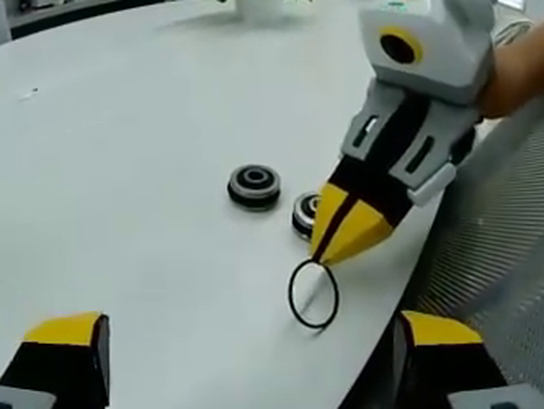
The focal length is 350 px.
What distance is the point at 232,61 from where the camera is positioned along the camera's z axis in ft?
1.894

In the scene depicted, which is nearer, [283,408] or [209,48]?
[283,408]

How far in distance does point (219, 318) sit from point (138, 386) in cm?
6.7

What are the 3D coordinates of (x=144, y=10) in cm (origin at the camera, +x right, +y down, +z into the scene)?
(-45.8, -67.9, 103.3)

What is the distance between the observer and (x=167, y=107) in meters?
0.419

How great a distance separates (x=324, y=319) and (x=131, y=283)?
0.129 meters

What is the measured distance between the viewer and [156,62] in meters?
0.558

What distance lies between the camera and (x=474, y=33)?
0.148 meters

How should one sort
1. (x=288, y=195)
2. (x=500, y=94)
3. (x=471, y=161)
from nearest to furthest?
(x=500, y=94), (x=288, y=195), (x=471, y=161)

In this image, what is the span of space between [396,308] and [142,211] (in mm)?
208

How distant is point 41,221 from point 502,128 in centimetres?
45.6

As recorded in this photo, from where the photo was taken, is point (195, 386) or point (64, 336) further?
point (195, 386)

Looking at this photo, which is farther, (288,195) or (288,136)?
(288,136)

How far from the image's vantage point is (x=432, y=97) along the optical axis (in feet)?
0.628

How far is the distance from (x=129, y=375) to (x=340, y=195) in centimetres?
16.7

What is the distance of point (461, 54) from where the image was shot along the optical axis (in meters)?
0.148

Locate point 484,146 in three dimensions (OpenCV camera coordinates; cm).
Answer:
(23.5, -5.7, 32.7)

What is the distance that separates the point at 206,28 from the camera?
31.10 inches

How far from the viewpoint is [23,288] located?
0.648 ft

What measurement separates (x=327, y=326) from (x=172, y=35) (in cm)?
75.4

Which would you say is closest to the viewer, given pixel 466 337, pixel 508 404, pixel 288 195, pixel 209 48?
pixel 508 404

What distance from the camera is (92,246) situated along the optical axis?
23.8cm

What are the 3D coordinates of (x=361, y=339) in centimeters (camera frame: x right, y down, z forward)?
(5.6, 8.6, 20.1)
